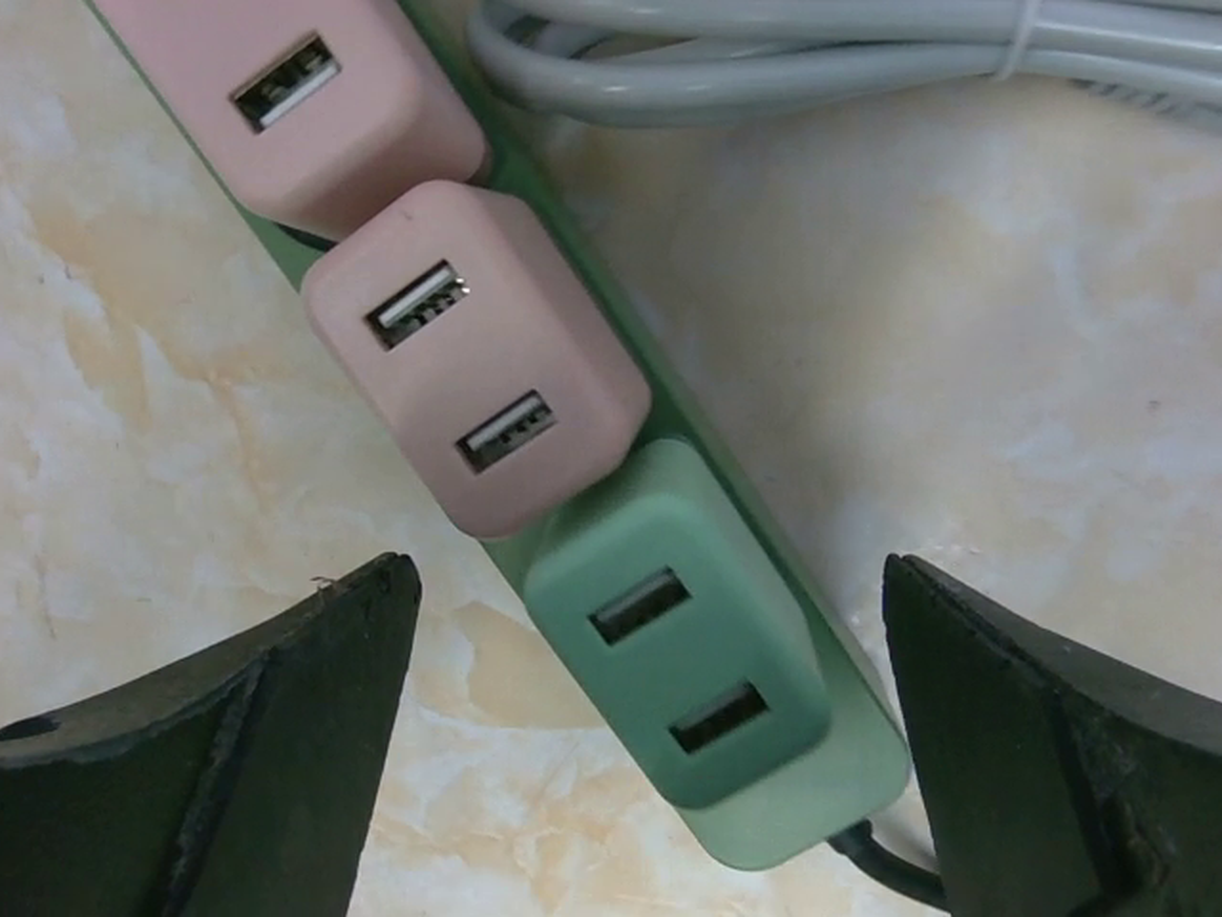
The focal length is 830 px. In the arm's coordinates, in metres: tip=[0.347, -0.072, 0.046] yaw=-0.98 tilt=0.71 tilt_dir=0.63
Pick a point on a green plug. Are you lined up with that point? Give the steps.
Green plug: pixel (674, 660)
Where the gripper would land if lowered vertically: (643, 565)
Error right in the image ~ 0.005 m
Error up in the image ~ 0.002 m
Image right, in the arm's axes = (cos(yaw), sin(yaw)) = (cos(-0.98), sin(-0.98)) = (0.557, -0.830)
Image up, in the arm's axes = (-sin(yaw), cos(yaw)) = (0.830, 0.557)
Move = error right * image right + error up * image up = 0.005 * (0.557, -0.830) + 0.002 * (0.830, 0.557) = (0.004, -0.003) m
Target = tip + move = (0.347, -0.072) + (0.004, -0.003) = (0.351, -0.075) m
Length of the move = sqrt(0.004**2 + (-0.003)**2) = 0.005 m
Lined up (within 0.02 m)? 0.005 < 0.02, so yes
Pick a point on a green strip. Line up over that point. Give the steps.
Green strip: pixel (795, 826)
Where the gripper would land if lowered vertically: (643, 565)
Error right in the image ~ 0.030 m
Error up in the image ~ -0.054 m
Image right, in the arm's axes = (cos(yaw), sin(yaw)) = (cos(-0.98), sin(-0.98)) = (0.557, -0.830)
Image up, in the arm's axes = (-sin(yaw), cos(yaw)) = (0.830, 0.557)
Move = error right * image right + error up * image up = 0.030 * (0.557, -0.830) + (-0.054) * (0.830, 0.557) = (-0.028, -0.055) m
Target = tip + move = (0.347, -0.072) + (-0.028, -0.055) = (0.319, -0.127) m
Length of the move = sqrt((-0.028)**2 + (-0.055)**2) = 0.062 m
Lined up to begin with (within 0.02 m)? 0.062 >= 0.02, so no
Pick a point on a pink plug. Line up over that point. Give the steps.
Pink plug: pixel (470, 384)
Where the gripper would land if lowered vertically: (643, 565)
Error right in the image ~ -0.019 m
Error up in the image ~ 0.036 m
Image right, in the arm's axes = (cos(yaw), sin(yaw)) = (cos(-0.98), sin(-0.98)) = (0.557, -0.830)
Image up, in the arm's axes = (-sin(yaw), cos(yaw)) = (0.830, 0.557)
Move = error right * image right + error up * image up = -0.019 * (0.557, -0.830) + 0.036 * (0.830, 0.557) = (0.019, 0.036) m
Target = tip + move = (0.347, -0.072) + (0.019, 0.036) = (0.366, -0.036) m
Length of the move = sqrt(0.019**2 + 0.036**2) = 0.041 m
Lined up to begin with (within 0.02 m)? 0.041 >= 0.02, so no
